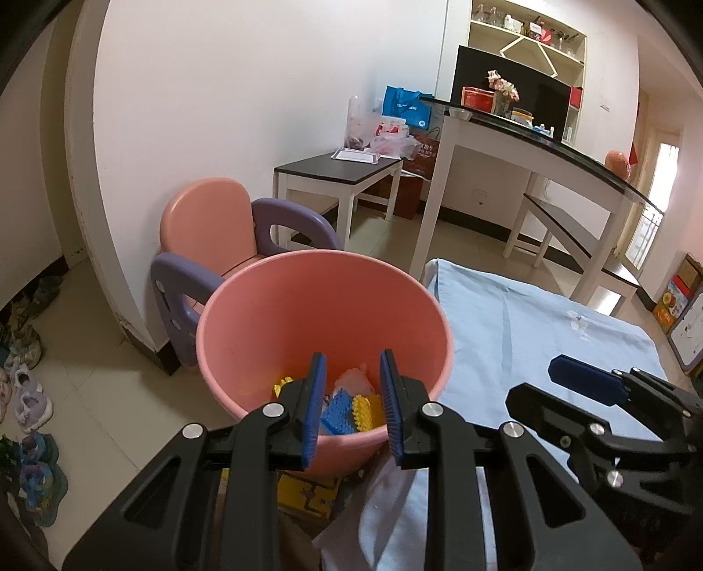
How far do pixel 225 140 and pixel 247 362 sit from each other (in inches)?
25.13

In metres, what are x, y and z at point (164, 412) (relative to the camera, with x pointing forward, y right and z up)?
(0.564, -0.528, -0.345)

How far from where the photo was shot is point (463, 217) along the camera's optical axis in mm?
1779

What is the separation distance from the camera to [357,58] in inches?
42.25

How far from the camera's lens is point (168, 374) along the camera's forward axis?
0.655 m

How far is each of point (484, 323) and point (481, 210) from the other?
1732mm

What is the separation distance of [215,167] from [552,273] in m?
2.018

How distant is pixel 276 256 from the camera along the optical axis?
290mm

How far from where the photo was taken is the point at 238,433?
66 mm

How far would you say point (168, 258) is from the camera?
0.412 m

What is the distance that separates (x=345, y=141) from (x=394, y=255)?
714mm

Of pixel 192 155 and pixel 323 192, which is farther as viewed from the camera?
pixel 323 192

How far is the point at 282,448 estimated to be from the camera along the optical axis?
6.7 cm

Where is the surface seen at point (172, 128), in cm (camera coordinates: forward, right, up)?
(43.1, -40.9, 36.5)

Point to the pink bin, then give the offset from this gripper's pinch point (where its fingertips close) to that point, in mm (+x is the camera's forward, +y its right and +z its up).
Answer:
(246, 325), offset (146, -115, -4)

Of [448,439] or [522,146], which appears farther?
[522,146]

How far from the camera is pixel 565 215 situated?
1.129 m

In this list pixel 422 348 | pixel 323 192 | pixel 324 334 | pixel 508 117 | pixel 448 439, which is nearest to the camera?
pixel 448 439
